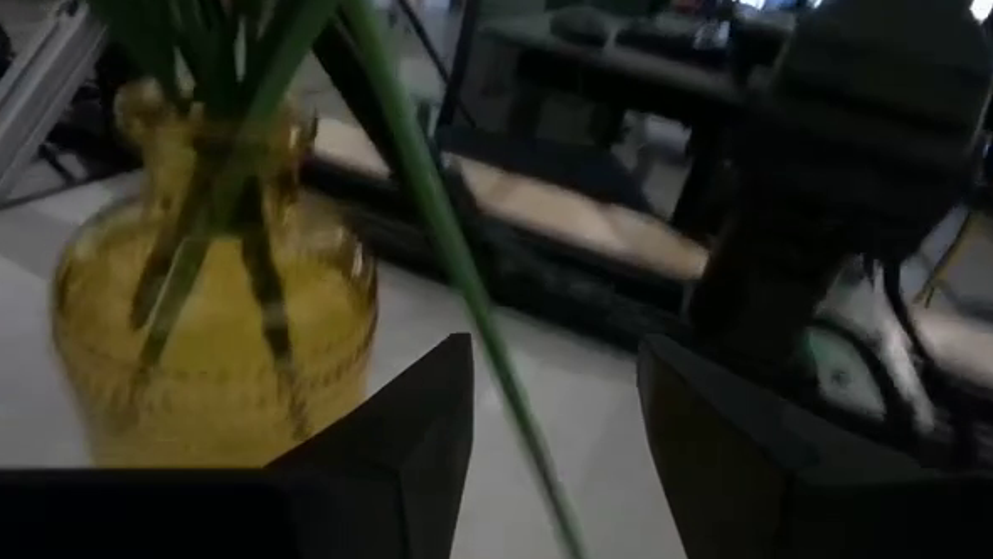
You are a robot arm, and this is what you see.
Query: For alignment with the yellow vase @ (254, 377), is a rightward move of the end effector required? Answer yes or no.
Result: No.
